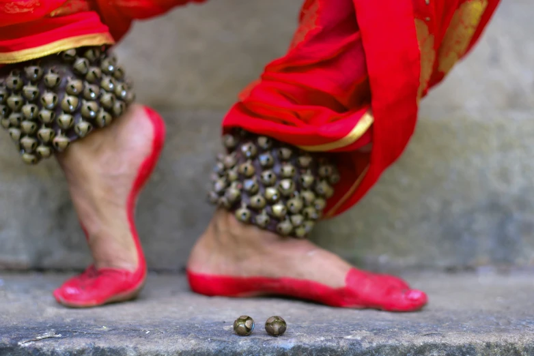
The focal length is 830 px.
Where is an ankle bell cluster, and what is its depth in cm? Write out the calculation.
Pixel: (272, 184)
Opposite edges: (215, 165), (326, 200)
Apparent size = sqrt((326 - 215)**2 + (200 - 165)**2) = 116 px
True size ~ 11.5 cm
Distance from the camera = focal length * true size / apparent size = 830 * 11.5 / 116 = 82.3 cm
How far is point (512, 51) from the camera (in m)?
1.04
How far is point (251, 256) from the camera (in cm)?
84.0
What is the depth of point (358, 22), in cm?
75.5
